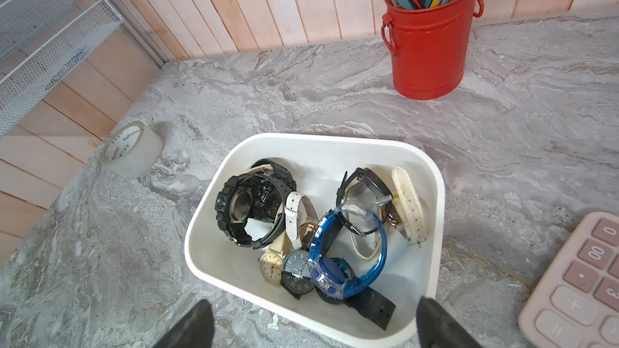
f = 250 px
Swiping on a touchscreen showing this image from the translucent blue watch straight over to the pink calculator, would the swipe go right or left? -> Right.
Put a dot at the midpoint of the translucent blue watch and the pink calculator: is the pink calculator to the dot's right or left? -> Right.
